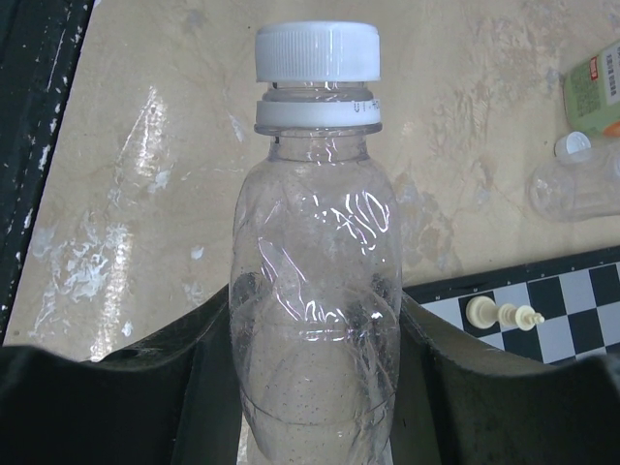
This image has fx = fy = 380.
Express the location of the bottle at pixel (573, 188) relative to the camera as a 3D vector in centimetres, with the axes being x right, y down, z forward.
[25.1, -4.9, 37.0]
